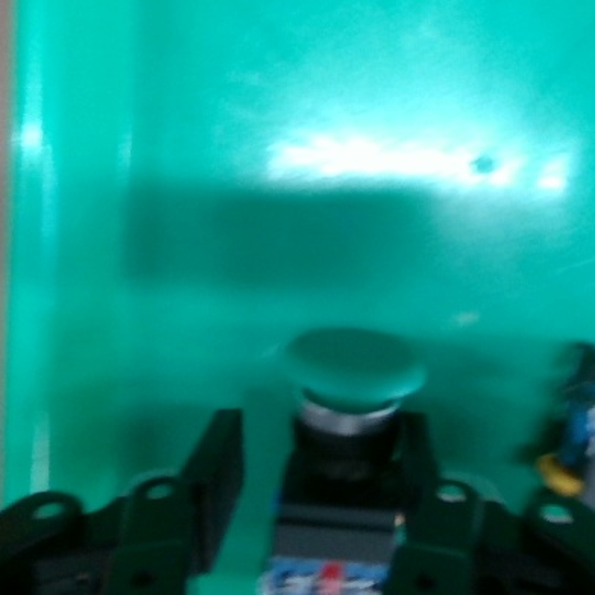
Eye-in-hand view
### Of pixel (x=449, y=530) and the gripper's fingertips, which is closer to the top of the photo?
the gripper's fingertips

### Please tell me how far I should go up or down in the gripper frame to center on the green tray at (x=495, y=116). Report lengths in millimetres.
93 up

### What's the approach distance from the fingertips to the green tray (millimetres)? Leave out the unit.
21

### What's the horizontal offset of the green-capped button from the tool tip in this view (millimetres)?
8 right

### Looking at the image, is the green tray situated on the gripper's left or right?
right

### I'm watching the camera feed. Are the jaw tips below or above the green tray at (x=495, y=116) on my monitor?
below

